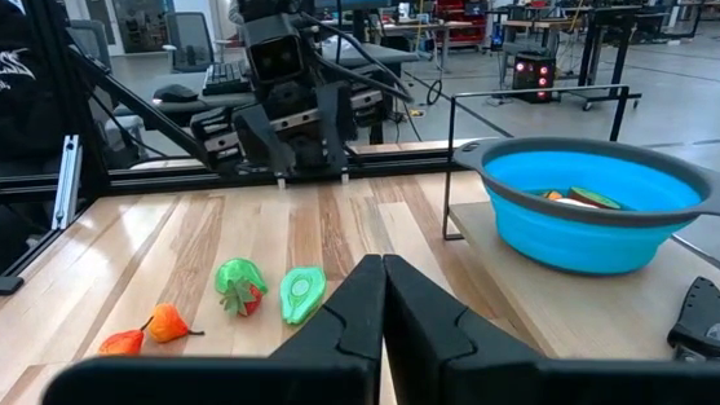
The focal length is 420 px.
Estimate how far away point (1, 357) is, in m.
0.378
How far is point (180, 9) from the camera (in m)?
4.535
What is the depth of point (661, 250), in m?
0.398
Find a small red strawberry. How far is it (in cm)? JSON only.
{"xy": [243, 295], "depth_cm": 40.8}
